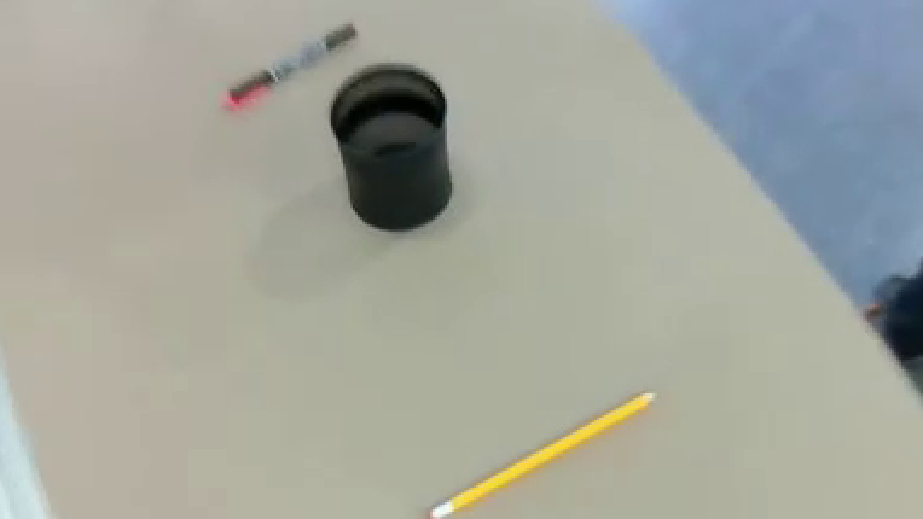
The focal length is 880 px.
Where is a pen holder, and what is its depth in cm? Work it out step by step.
Position in the image: (387, 109)
Edges: (385, 65), (396, 229)
Apparent size = sqrt((396 - 385)**2 + (229 - 65)**2) = 164 px
Real size ~ 12.2 cm
Depth = focal length * real size / apparent size = 880 * 12.2 / 164 = 65.5 cm
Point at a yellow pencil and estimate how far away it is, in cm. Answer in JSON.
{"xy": [639, 404], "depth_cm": 60.4}
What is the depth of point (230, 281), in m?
0.64
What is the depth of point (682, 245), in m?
0.65
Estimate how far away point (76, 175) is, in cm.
68.3
